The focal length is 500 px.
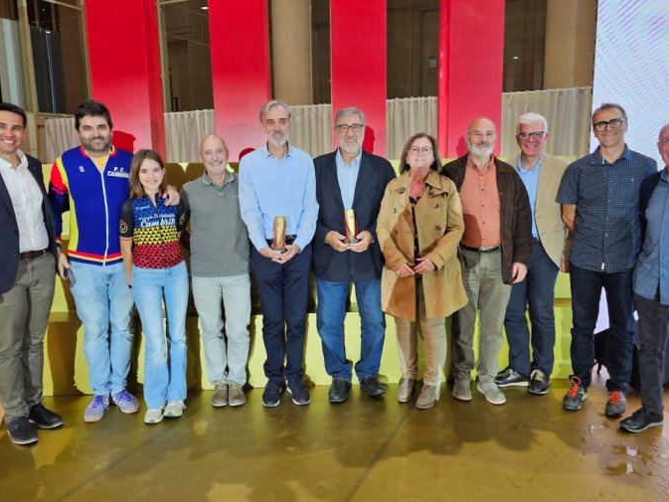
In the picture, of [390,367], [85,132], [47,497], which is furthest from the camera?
[390,367]

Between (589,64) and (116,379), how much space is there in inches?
338

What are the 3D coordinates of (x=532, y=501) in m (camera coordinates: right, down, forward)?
(0.89, 1.13, 2.25)

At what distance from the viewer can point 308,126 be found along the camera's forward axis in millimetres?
8691

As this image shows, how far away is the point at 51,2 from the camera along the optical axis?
10622 mm

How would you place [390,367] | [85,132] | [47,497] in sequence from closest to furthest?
1. [47,497]
2. [85,132]
3. [390,367]

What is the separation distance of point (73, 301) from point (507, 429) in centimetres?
318

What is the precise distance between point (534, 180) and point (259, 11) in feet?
7.72

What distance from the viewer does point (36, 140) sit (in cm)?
993

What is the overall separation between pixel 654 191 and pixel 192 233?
2.58 metres

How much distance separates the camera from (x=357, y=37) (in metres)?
3.71

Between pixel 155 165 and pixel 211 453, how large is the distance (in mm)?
1630

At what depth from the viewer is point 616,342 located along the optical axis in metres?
3.01

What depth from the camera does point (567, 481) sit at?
239 centimetres

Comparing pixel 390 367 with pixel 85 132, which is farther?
pixel 390 367

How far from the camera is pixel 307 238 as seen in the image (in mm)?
2993

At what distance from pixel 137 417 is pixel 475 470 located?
81.2 inches

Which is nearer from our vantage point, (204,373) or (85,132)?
(85,132)

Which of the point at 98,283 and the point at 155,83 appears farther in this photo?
the point at 155,83

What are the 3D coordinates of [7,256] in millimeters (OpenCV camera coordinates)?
(-1769, 32, 2712)

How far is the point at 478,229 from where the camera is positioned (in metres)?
3.02

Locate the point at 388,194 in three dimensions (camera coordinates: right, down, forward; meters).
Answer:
(0.32, -0.33, 2.92)

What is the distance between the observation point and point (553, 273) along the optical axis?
3152 mm
